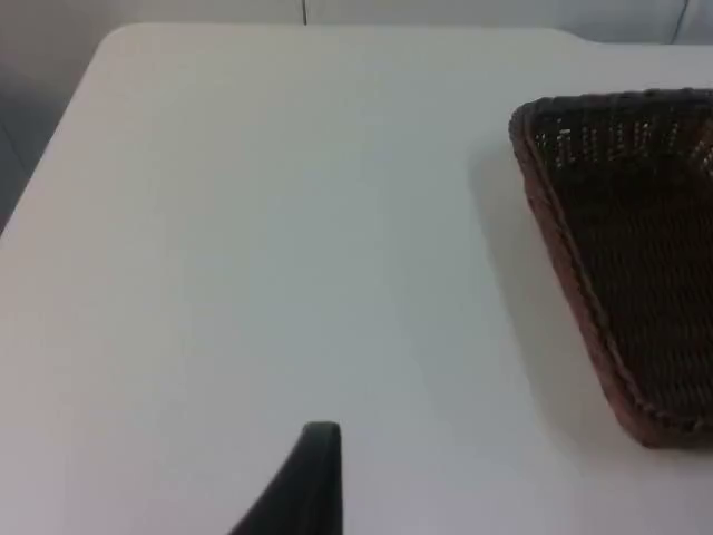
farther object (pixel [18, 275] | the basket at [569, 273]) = pixel [18, 275]
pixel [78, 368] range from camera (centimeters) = 47
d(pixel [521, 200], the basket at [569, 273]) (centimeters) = 14
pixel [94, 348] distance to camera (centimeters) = 48
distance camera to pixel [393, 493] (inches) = 16
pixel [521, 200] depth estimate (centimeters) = 57
